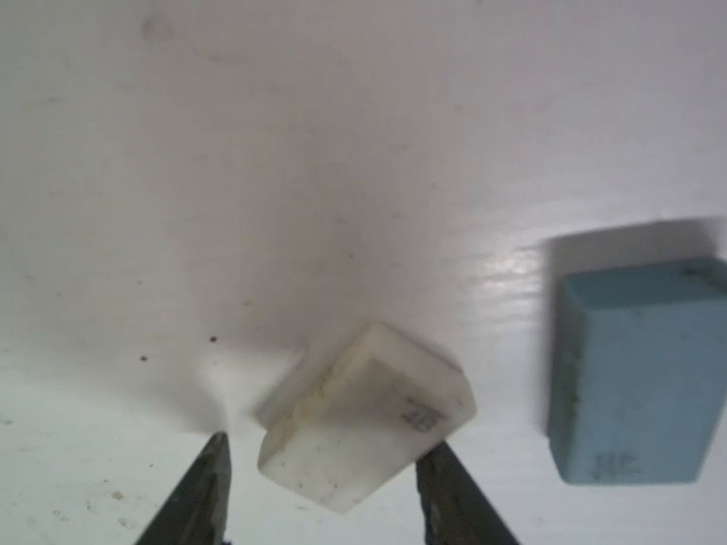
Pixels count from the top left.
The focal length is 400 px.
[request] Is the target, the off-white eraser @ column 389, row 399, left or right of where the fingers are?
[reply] Right.
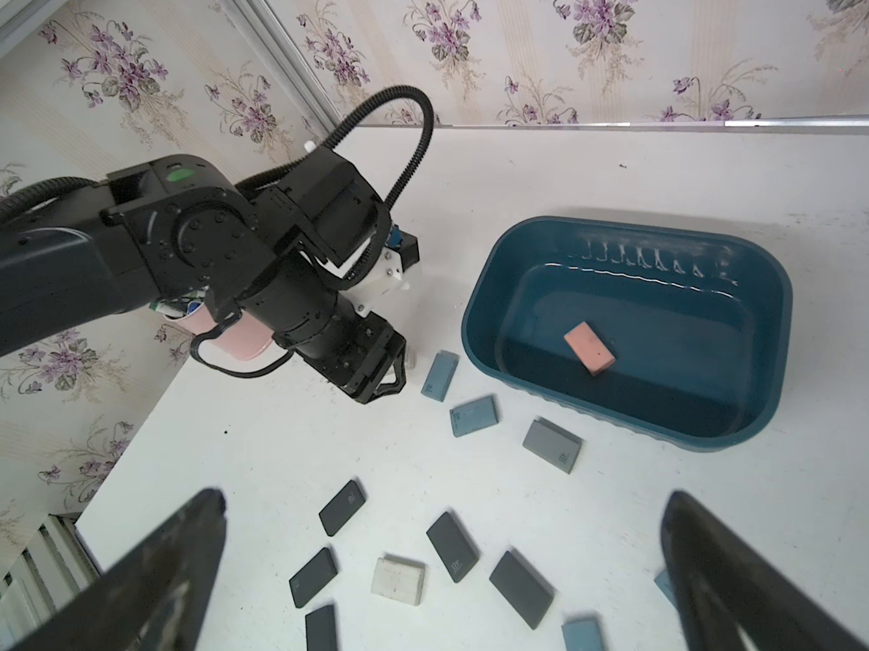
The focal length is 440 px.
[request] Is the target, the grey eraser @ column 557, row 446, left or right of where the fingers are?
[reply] Right.
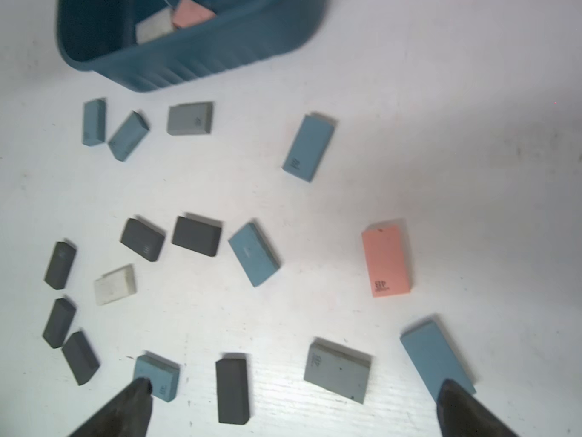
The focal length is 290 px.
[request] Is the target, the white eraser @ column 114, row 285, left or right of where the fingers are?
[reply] Left.
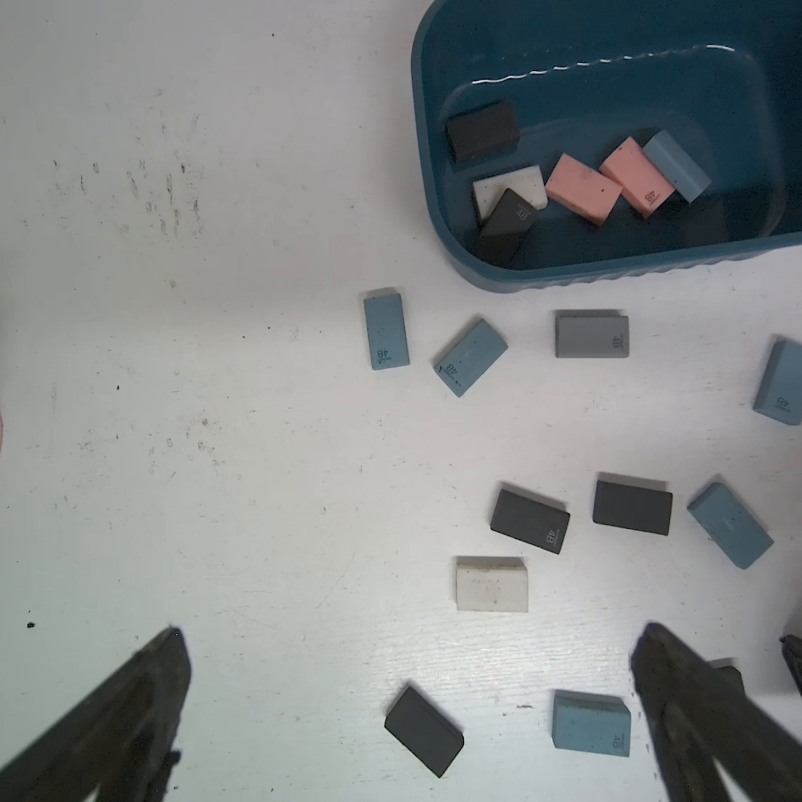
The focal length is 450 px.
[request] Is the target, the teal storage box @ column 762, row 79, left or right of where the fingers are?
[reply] Right.
